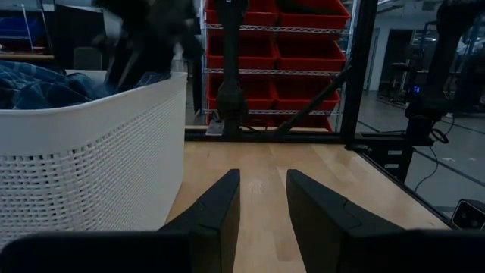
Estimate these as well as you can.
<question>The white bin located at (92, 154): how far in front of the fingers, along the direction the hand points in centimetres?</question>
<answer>4.9cm</answer>
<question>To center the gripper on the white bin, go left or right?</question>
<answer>left</answer>
